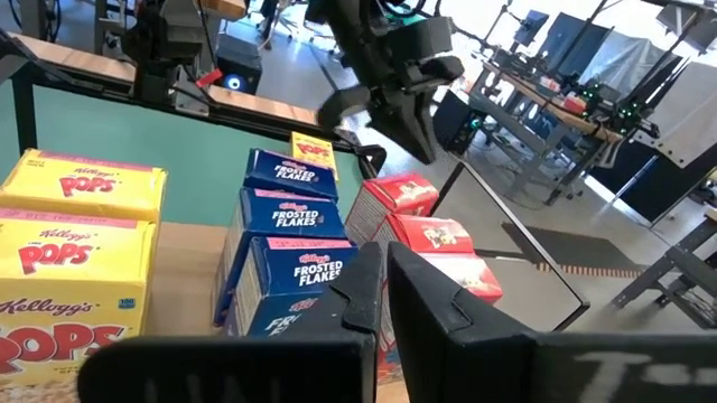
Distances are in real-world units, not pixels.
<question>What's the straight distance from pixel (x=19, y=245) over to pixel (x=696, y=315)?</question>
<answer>3.39 m</answer>
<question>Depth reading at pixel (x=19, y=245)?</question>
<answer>0.15 m</answer>
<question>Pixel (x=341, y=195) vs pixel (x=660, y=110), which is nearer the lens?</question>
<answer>pixel (x=341, y=195)</answer>
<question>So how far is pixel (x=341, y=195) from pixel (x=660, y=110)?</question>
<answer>4.58 m</answer>
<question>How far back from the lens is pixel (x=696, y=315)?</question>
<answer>2.41 m</answer>
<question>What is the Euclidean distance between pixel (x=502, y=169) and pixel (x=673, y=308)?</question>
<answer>1.64 m</answer>
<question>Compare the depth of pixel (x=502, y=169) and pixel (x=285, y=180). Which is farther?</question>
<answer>pixel (x=502, y=169)</answer>
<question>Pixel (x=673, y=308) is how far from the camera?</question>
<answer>2.66 m</answer>
